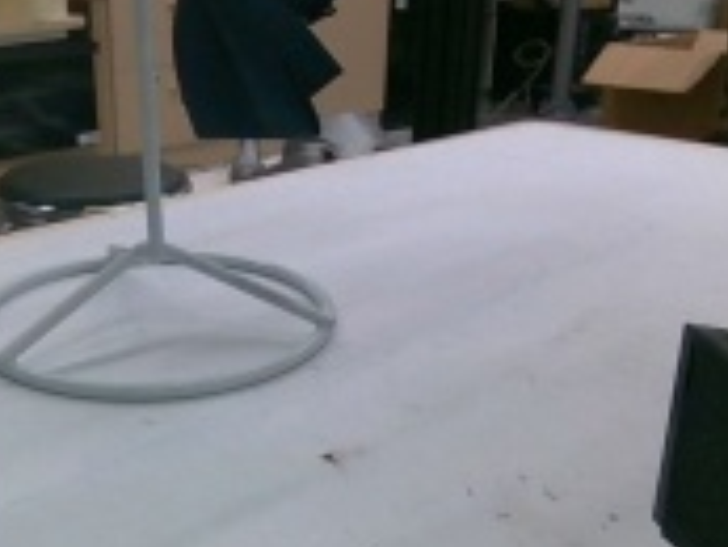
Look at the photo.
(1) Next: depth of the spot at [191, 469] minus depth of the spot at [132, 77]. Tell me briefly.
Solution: Approximately -2.706 m.
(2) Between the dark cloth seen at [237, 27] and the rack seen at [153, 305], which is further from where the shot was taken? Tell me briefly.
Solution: Looks like the rack.
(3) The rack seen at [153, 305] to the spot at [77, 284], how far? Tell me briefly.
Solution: Just about 0.045 m.
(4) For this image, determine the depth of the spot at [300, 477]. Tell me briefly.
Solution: I'd say 0.245 m.
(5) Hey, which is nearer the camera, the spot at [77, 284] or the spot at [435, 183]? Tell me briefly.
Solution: Going with the spot at [77, 284].
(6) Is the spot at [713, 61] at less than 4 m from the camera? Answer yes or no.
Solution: Yes.
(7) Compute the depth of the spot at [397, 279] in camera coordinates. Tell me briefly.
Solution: I'd say 0.397 m.
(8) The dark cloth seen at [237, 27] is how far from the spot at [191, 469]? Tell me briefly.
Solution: My estimate is 0.119 m.
